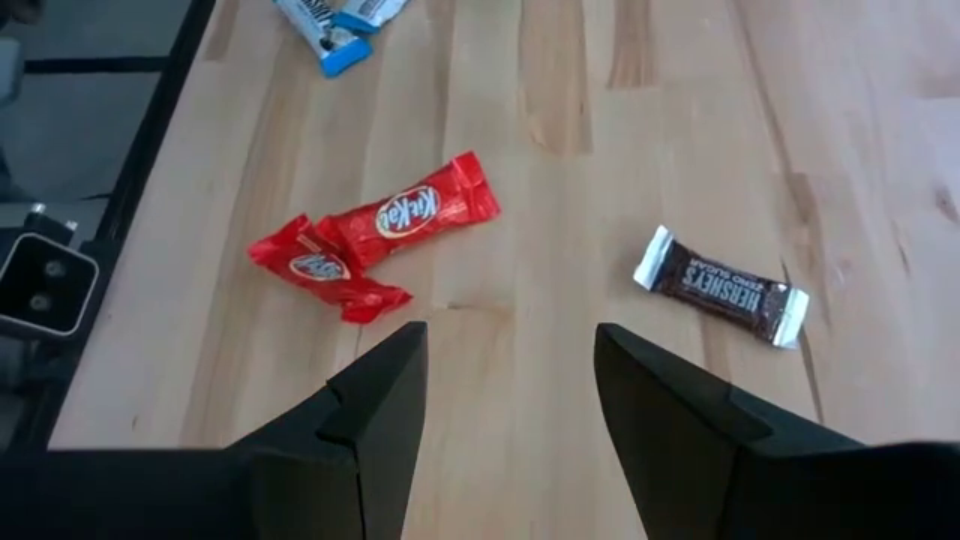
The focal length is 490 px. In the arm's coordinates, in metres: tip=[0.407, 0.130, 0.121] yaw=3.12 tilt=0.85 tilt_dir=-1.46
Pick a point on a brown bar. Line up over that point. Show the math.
Brown bar: pixel (720, 285)
Where the gripper would land: (544, 434)
Offset right in the picture ≈ 0.087 m
Offset up in the picture ≈ 0.063 m
Picture right, in the arm's axes = (cos(yaw), sin(yaw)) = (cos(3.12), sin(3.12)) = (-1.000, 0.022)
Picture up, in the arm's axes = (-sin(yaw), cos(yaw)) = (-0.022, -1.000)
Move = offset right × picture right + offset up × picture up = 0.087 × (-1.000, 0.022) + 0.063 × (-0.022, -1.000) = (-0.088, -0.061) m
Target = tip + move = (0.407, 0.130) + (-0.088, -0.061) = (0.319, 0.069) m
Length of the move = √((-0.088)² + (-0.061)²) = 0.107 m
Lined up to begin with (within 0.02 m)? 0.107 ≥ 0.02, so no
